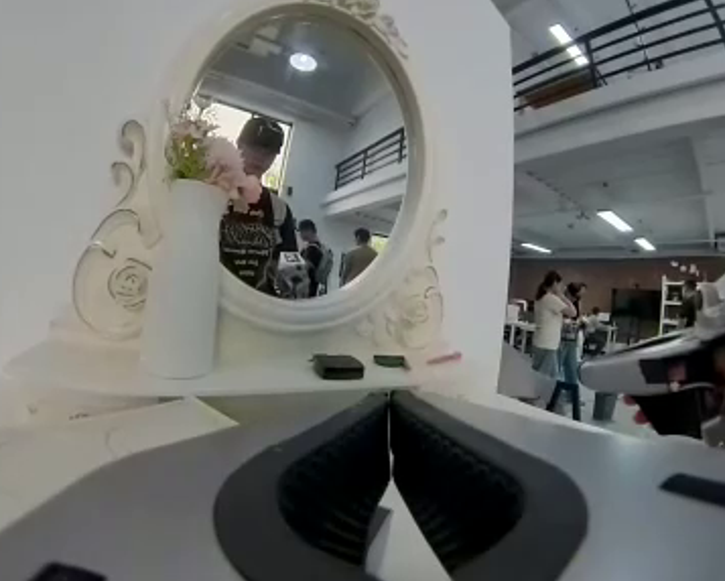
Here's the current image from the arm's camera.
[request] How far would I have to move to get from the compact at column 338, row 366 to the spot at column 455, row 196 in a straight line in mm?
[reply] From the compact at column 338, row 366 to the spot at column 455, row 196 it is 470 millimeters.
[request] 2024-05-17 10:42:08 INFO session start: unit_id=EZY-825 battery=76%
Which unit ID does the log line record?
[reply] The log line records the unit ID as EZY-825.
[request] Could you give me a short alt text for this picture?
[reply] A robot gripper faces a white vanity with an ornate oval mirror, in a large indoor space with people in the background.
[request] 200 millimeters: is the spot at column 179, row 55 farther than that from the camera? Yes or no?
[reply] yes
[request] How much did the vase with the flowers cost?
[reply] The photo doesn't show a price, so I can't tell what it cost.
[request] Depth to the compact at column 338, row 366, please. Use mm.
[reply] From where the picture was taken, the compact at column 338, row 366 is about 440 millimeters away.
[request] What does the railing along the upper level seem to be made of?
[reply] Dark painted metal, it seems
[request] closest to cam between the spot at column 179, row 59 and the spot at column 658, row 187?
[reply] Of the spot at column 179, row 59 and the spot at column 658, row 187, the camera is closer to the spot at column 179, row 59.
